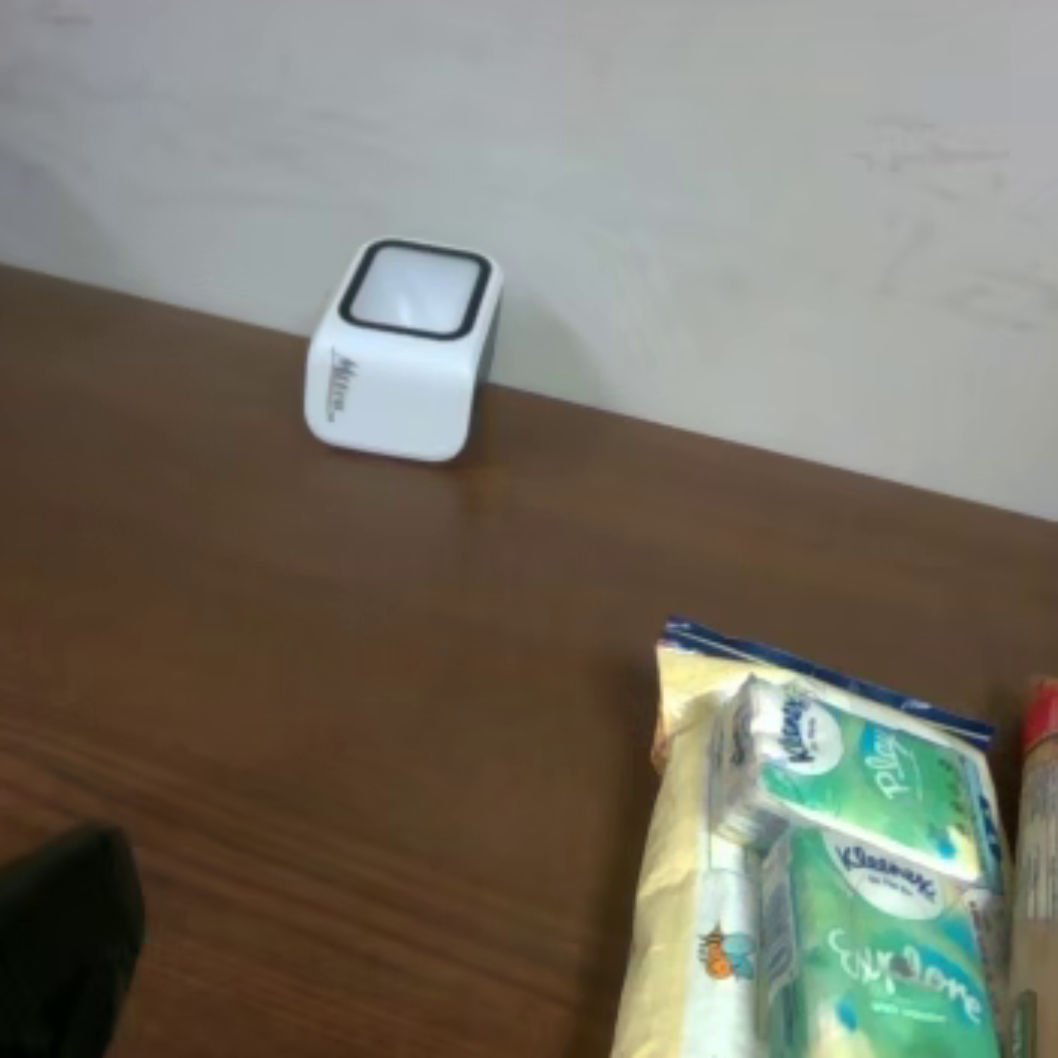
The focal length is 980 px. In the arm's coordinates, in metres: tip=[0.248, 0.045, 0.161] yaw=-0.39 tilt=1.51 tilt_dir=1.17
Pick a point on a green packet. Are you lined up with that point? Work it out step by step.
Green packet: pixel (875, 987)
Spot straight below the gripper: below the picture
Offset right in the picture ≈ 0.081 m
Offset up in the picture ≈ 0.083 m
Picture right, in the arm's axes = (cos(yaw), sin(yaw)) = (cos(-0.39), sin(-0.39)) = (0.925, -0.380)
Picture up, in the arm's axes = (-sin(yaw), cos(yaw)) = (0.380, 0.925)
Move = offset right × picture right + offset up × picture up = 0.081 × (0.925, -0.380) + 0.083 × (0.380, 0.925) = (0.106, 0.046) m
Target = tip + move = (0.248, 0.045) + (0.106, 0.046) = (0.354, 0.091) m
Length of the move = √(0.106² + 0.046²) = 0.116 m
Lined up (within 0.02 m)? 0.116 ≥ 0.02, so no
